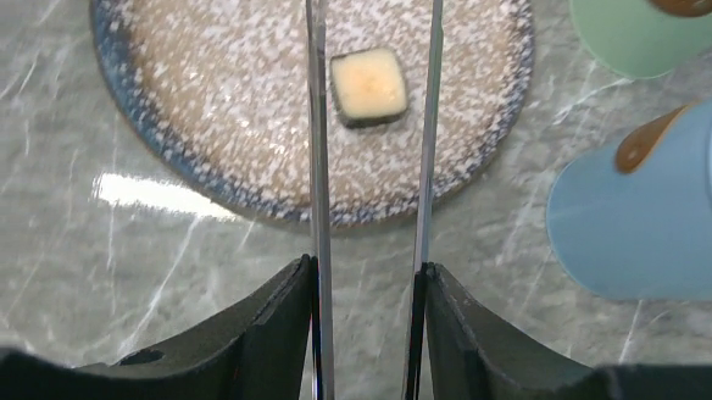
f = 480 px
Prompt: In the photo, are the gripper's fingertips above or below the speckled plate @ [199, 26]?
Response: below

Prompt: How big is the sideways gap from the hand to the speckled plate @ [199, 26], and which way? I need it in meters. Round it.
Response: left by 0.11 metres

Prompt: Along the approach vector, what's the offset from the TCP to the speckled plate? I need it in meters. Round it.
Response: 0.19 metres

